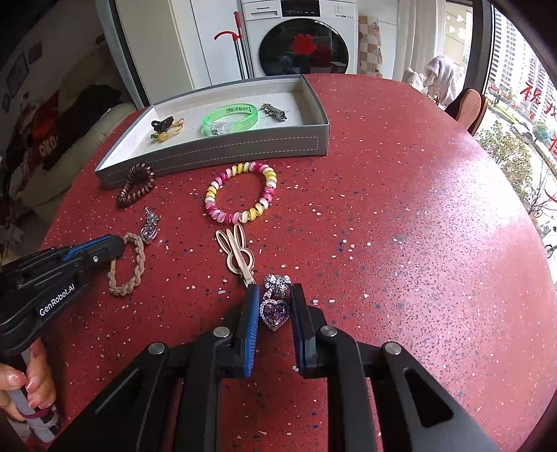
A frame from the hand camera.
Tell which is farther away: the point at column 291, row 232 or the point at column 339, row 302.
a) the point at column 291, row 232
b) the point at column 339, row 302
Answer: a
Give me the range from the camera to the purple heart pendant at column 274, row 311.
a) 23 centimetres
b) 12 centimetres
Answer: b
Say the depth of the point at column 331, row 259.
a) 61 centimetres
b) 38 centimetres
c) 23 centimetres
d) 14 centimetres
Answer: d
Determine whether the point at column 320, row 227 is located at a distance greater than 33 centimetres from the camera.
a) No
b) Yes
Answer: a
